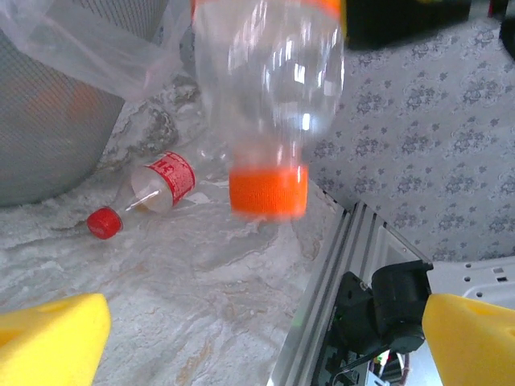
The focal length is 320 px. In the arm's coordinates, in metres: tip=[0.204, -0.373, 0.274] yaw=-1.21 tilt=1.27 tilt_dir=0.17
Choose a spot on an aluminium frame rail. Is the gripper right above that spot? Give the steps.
Aluminium frame rail: at (322, 322)
Spot straight below the gripper: below the image
Offset right in the image: about 0.251 m
Offset up in the image: about 0.141 m
Image right, in the arm's axes = (cos(yaw), sin(yaw)) = (cos(-1.21), sin(-1.21)) = (0.353, -0.936)
Image up, in the arm's axes = (-sin(yaw), cos(yaw)) = (0.936, 0.353)
Move = offset right * image right + offset up * image up = 0.251 * (0.353, -0.936) + 0.141 * (0.936, 0.353) = (0.221, -0.185) m
Goal = tip + move = (0.204, -0.373) + (0.221, -0.185) = (0.425, -0.558) m
Length of the move = sqrt(0.221^2 + (-0.185)^2) = 0.288 m
Lined up (within 0.02 m)? 0.288 >= 0.02, so no
